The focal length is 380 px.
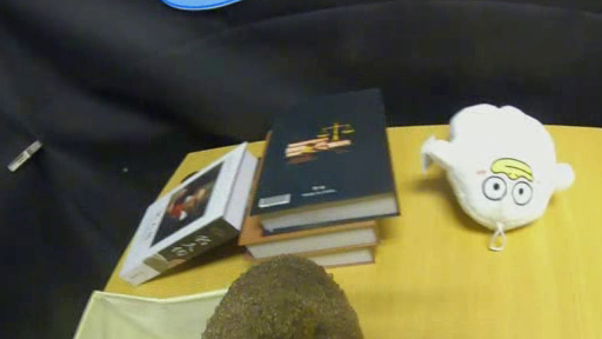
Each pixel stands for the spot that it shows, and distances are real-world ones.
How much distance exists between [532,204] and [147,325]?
0.460 metres

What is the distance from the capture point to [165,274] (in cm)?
59.8

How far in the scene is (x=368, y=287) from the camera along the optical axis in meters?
0.441

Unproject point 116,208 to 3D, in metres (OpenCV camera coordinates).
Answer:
(-0.531, 0.098, 1.027)

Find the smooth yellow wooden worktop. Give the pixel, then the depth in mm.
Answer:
(524,326), 316 mm

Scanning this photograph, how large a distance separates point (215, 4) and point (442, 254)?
2.148 feet

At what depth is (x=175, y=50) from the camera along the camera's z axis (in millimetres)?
764

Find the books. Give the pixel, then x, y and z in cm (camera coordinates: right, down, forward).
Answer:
(289,191), at (-1.3, 2.8, 44.7)

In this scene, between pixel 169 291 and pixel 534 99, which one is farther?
pixel 534 99

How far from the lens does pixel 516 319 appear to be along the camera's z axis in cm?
32.7

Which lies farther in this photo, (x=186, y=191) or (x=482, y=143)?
(x=186, y=191)

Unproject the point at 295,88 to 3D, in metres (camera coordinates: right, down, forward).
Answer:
(-0.014, -0.190, 0.775)

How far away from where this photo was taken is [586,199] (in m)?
0.425

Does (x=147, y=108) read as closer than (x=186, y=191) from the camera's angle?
No

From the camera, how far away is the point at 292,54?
731mm

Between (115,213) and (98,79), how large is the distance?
44.6 centimetres

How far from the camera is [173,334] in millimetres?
364

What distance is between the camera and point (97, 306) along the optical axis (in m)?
0.340

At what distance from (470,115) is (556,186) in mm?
158
